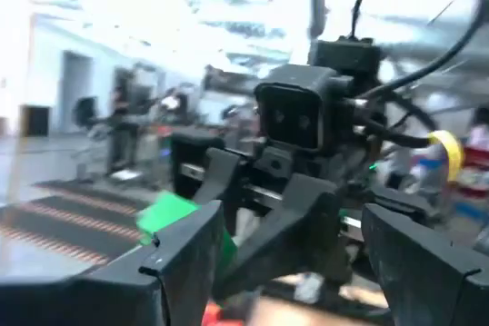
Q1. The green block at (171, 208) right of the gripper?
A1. Nope

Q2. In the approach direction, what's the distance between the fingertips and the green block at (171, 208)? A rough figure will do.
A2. Still 21 millimetres.

